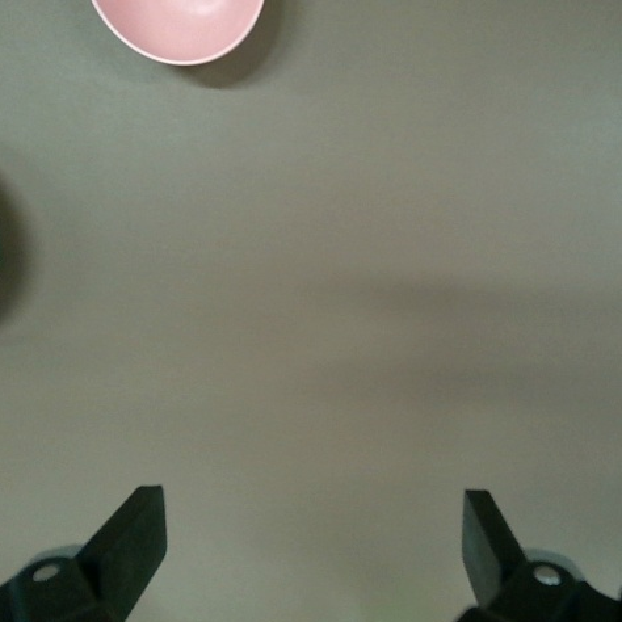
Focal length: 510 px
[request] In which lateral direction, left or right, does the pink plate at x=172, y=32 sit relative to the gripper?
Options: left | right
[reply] left
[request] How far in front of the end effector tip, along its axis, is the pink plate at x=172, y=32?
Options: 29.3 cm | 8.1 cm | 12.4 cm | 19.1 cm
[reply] 29.3 cm
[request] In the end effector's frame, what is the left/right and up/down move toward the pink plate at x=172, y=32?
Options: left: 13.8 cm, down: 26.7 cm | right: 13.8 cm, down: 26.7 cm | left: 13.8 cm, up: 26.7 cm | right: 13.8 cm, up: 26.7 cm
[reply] left: 13.8 cm, up: 26.7 cm
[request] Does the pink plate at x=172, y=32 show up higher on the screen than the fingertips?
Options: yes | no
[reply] yes
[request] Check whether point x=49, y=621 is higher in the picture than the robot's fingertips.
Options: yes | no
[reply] no
